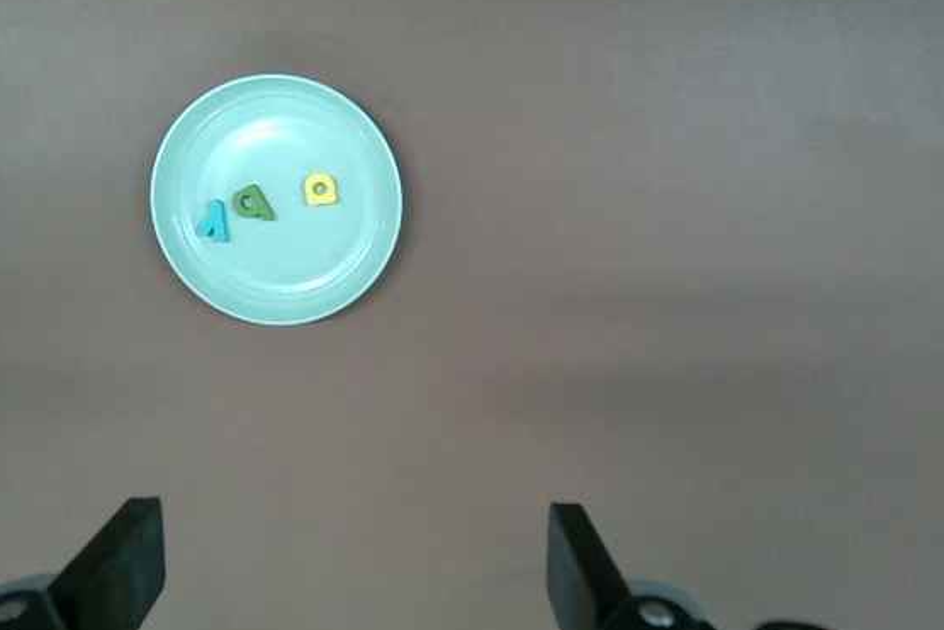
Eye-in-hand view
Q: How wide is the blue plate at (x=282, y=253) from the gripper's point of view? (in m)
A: 0.198 metres
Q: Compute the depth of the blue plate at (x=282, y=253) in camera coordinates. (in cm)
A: 54.8 centimetres
